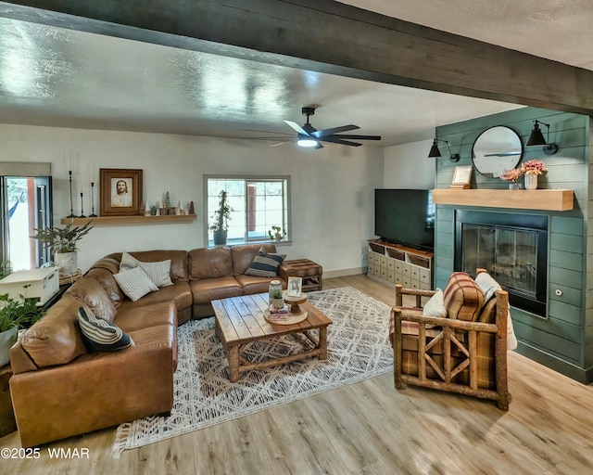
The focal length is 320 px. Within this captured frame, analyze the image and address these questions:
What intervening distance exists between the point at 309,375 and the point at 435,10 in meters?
2.88

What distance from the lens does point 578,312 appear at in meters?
2.97

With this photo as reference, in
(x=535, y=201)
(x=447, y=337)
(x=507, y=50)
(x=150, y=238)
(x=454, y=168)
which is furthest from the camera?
(x=150, y=238)

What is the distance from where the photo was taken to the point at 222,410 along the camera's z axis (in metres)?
2.56

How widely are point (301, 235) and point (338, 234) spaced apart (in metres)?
0.82

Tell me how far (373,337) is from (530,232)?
201 cm

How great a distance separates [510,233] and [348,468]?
9.89ft

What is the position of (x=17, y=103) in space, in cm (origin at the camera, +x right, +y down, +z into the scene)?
(-281, -135, 324)

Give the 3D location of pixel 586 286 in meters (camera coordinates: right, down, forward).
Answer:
(2.62, 0.44, 2.90)

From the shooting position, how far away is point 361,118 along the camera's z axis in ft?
13.0

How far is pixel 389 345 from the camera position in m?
3.61

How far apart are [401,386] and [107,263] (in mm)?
3791

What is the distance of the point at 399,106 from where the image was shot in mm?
3436

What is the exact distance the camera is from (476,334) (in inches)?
102

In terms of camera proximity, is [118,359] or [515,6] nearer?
[515,6]

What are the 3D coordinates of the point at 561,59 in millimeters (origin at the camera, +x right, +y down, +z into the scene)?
(1846, -1234, 2242)

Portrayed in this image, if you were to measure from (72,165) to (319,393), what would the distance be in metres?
4.44

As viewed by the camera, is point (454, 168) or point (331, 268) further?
point (331, 268)

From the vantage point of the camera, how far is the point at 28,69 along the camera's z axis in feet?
7.73

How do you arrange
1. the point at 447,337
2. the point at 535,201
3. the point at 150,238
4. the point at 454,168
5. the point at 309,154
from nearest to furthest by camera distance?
the point at 447,337, the point at 535,201, the point at 454,168, the point at 150,238, the point at 309,154

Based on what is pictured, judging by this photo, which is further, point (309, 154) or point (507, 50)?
point (309, 154)

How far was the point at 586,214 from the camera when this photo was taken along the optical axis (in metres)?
2.86

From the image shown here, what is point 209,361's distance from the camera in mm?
3309
